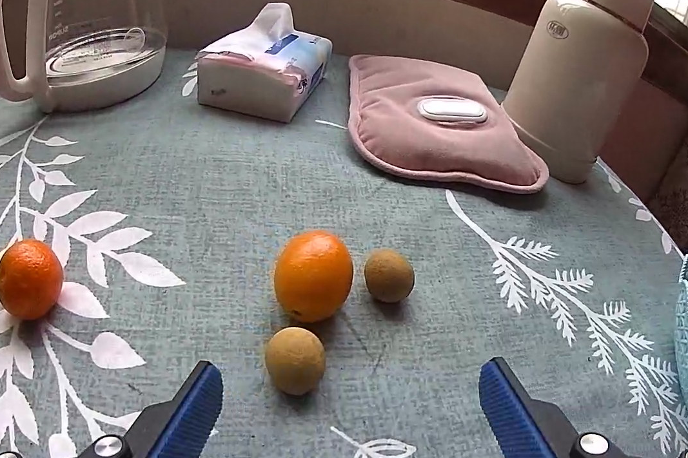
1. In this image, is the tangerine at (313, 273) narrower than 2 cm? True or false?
False.
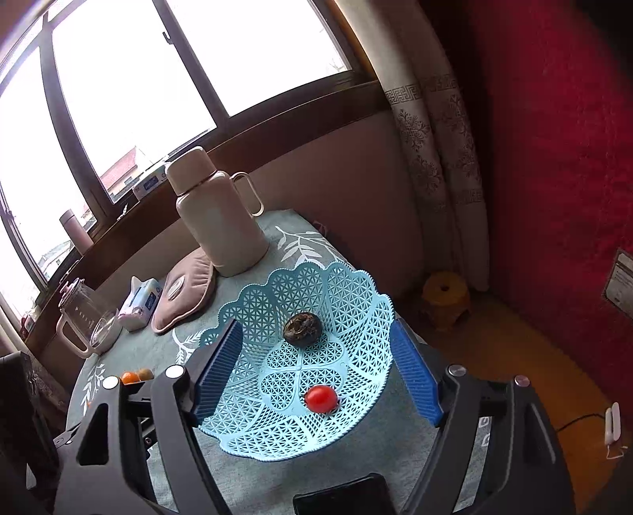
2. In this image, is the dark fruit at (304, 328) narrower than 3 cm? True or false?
False.
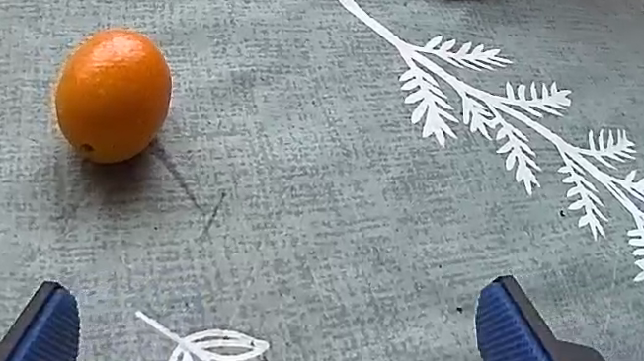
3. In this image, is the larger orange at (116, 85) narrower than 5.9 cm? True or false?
True.
